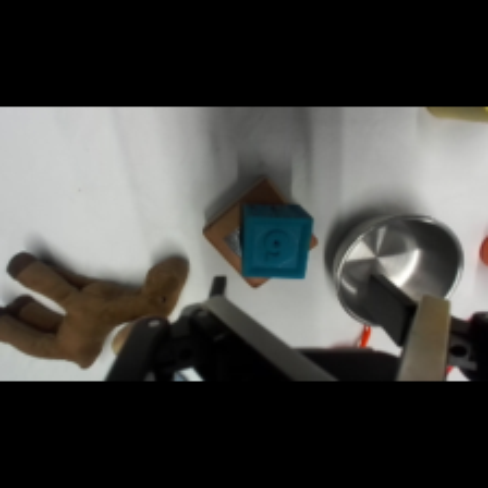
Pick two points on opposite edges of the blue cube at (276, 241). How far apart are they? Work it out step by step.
Real span ≈ 5.5 cm
Endpoints: (242, 241), (310, 241)
Apparent span = 310 - 242 = 68 px
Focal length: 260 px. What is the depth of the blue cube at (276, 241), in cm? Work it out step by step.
Distance = focal length · real span / apparent span = 260 · 5.5 / 68 = 21.0 cm
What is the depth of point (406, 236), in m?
0.301
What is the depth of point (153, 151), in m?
0.276
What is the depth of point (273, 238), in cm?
21.1
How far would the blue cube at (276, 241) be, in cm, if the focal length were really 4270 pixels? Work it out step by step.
Distance = focal length · real span / apparent span = 4270 · 5.5 / 68 = 345.4 cm
